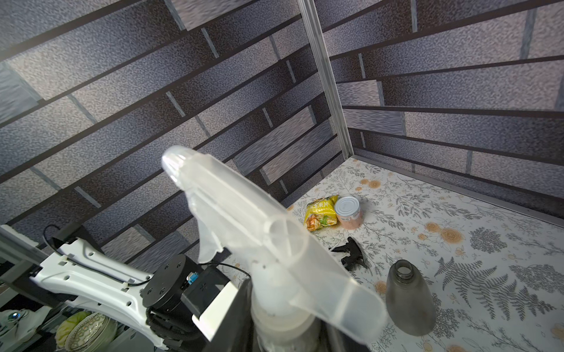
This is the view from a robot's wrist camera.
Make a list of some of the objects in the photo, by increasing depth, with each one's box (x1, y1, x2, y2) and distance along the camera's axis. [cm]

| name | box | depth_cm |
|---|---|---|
| black spray nozzle | [329, 237, 367, 271] | 50.9 |
| pink jar | [334, 196, 363, 230] | 57.8 |
| green patterned bowl | [65, 313, 117, 352] | 62.7 |
| yellow snack bag | [304, 195, 339, 231] | 63.3 |
| yellow snack bag | [55, 311, 91, 348] | 64.7 |

